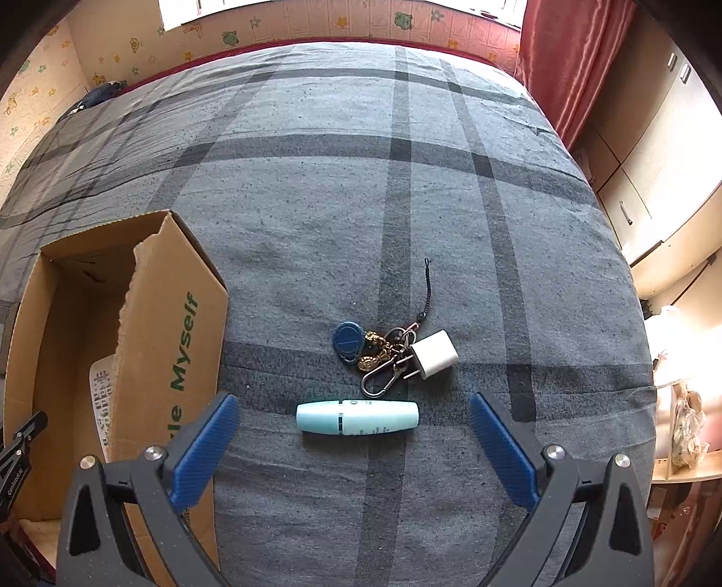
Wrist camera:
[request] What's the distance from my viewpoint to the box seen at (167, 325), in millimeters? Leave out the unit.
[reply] 139
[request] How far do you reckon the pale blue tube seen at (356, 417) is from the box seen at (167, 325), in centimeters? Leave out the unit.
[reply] 13.8
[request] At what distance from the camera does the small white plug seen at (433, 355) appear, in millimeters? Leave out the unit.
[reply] 202
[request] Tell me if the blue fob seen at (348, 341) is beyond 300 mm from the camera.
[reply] No.
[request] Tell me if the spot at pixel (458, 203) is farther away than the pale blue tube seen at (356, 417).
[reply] Yes.
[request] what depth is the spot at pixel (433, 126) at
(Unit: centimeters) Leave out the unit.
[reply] 35.1
